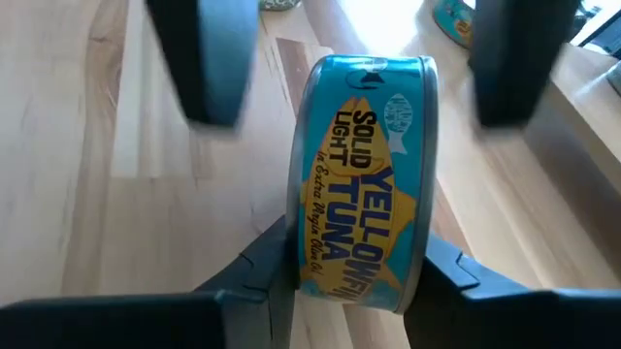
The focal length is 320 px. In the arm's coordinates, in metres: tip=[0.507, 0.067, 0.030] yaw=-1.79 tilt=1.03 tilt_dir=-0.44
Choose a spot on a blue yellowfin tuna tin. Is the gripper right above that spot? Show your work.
Blue yellowfin tuna tin: pixel (363, 155)
Spot straight below the gripper: (346, 228)
Error right in the picture ≈ -0.015 m (measured in the arm's xy plane; from this camera angle, the point appears right of the landing spot)
Error up in the picture ≈ -0.004 m
Picture right, in the arm's axes = (cos(yaw), sin(yaw)) = (cos(-1.79), sin(-1.79)) = (-0.217, -0.976)
Picture up, in the arm's axes = (-sin(yaw), cos(yaw)) = (0.976, -0.217)
Move = error right × picture right + error up × picture up = -0.015 × (-0.217, -0.976) + (-0.004) × (0.976, -0.217) = (-0.001, 0.016) m
Goal = tip + move = (0.507, 0.067) + (-0.001, 0.016) = (0.506, 0.083) m
Length of the move = √((-0.001)² + 0.016²) = 0.016 m
Lined up (within 0.02 m)? 0.016 < 0.02, so yes
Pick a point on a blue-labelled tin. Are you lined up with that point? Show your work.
Blue-labelled tin: pixel (456, 23)
Spot straight below the gripper: (346, 228)
Error right in the picture ≈ 0.147 m
Error up in the picture ≈ 0.262 m
Picture right, in the arm's axes = (cos(yaw), sin(yaw)) = (cos(-1.79), sin(-1.79)) = (-0.217, -0.976)
Picture up, in the arm's axes = (-sin(yaw), cos(yaw)) = (0.976, -0.217)
Move = error right × picture right + error up × picture up = 0.147 × (-0.217, -0.976) + 0.262 × (0.976, -0.217) = (0.224, -0.200) m
Goal = tip + move = (0.507, 0.067) + (0.224, -0.200) = (0.731, -0.133) m
Length of the move = √(0.224² + (-0.200)²) = 0.300 m
Lined up (within 0.02 m)? 0.300 ≥ 0.02, so no
